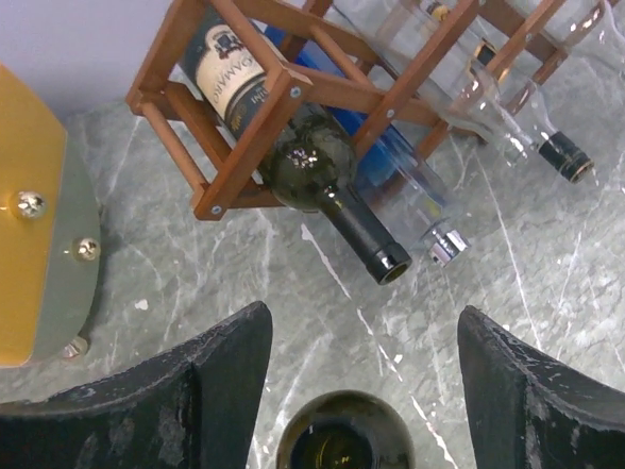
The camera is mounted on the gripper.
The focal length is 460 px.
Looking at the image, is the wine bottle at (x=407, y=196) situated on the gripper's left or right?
right
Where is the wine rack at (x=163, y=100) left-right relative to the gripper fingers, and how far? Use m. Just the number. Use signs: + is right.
-0.171
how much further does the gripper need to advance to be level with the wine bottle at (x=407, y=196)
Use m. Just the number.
0.217
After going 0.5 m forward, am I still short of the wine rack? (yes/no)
no
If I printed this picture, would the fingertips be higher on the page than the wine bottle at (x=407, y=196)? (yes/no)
no
